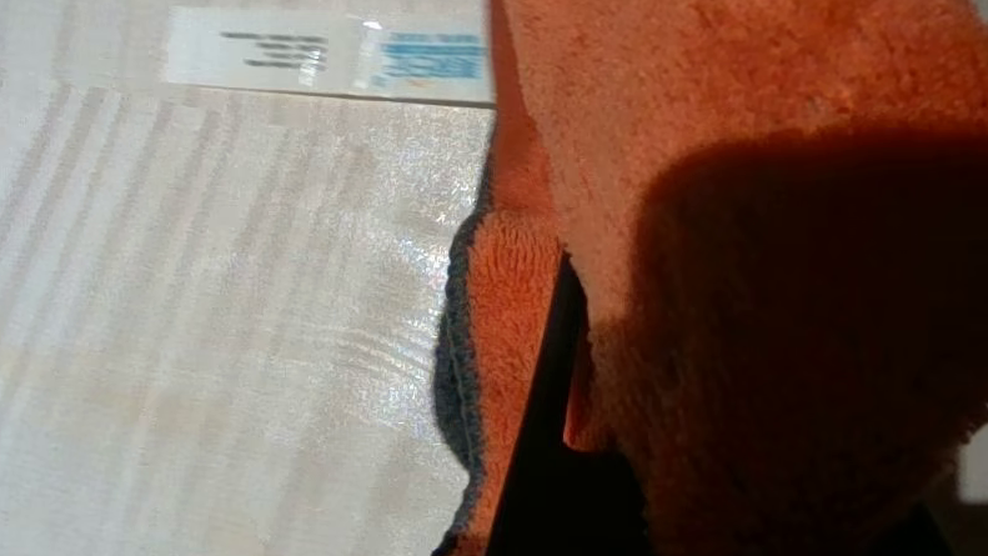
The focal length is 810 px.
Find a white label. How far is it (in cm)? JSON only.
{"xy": [326, 55], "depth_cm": 20.0}
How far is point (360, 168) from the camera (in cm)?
19.6
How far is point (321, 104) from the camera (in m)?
0.198
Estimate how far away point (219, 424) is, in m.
0.190
